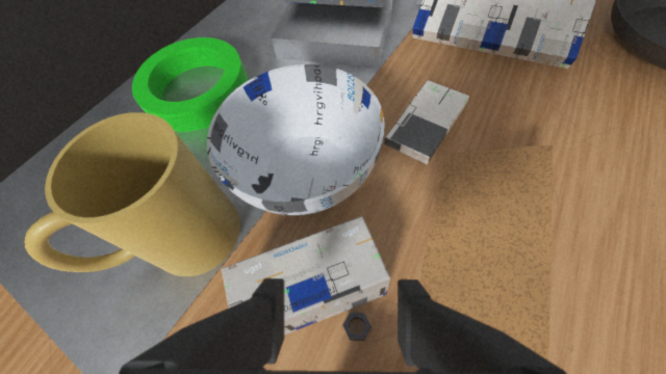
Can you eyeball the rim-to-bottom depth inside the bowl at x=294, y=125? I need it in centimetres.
5.4

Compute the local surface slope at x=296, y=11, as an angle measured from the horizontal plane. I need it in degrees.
0

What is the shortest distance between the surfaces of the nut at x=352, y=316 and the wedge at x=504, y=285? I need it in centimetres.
2.5

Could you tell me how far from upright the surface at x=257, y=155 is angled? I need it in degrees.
39

